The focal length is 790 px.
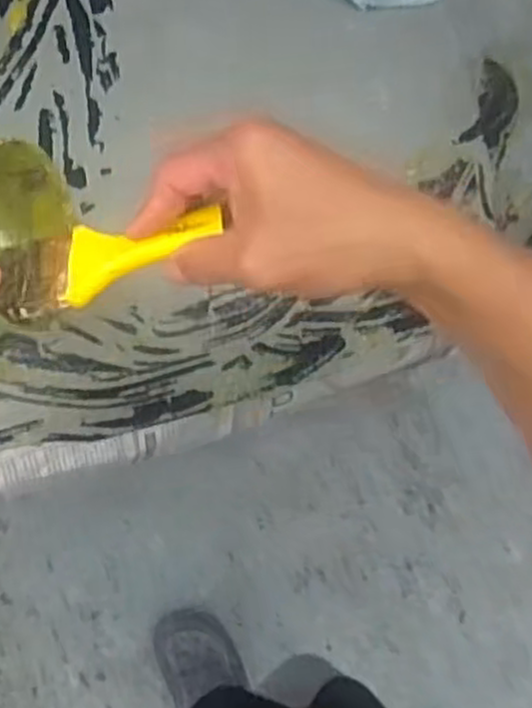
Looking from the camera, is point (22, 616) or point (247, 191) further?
point (22, 616)

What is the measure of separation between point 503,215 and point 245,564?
0.934 metres

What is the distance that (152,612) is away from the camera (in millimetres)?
1377

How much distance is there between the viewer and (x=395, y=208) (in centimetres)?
33.9

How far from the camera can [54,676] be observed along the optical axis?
1.323m

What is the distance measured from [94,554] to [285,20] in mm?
1026

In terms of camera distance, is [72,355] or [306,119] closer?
[72,355]

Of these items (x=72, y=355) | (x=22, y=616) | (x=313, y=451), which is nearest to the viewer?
(x=72, y=355)

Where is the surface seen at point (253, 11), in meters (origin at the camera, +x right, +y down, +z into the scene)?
(-0.009, -0.282, 0.619)

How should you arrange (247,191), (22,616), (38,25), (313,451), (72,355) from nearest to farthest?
(247,191) < (72,355) < (38,25) < (22,616) < (313,451)

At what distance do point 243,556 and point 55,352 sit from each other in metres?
0.966

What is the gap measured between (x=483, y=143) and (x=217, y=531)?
0.950 meters

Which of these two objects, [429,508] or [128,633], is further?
[429,508]

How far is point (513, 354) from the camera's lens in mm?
344

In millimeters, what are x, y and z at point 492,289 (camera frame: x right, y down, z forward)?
(92, -28, 337)

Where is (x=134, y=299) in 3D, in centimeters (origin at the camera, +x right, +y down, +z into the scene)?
(-9.2, -3.8, 54.3)

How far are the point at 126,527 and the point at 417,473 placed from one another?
0.538m

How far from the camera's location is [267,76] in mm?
600

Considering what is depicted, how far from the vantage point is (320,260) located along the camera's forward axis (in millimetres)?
349

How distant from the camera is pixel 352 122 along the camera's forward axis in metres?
0.608

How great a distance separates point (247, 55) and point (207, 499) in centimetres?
96.5

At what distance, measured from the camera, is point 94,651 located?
1.344m

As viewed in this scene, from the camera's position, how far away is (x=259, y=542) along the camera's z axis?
144.0 centimetres
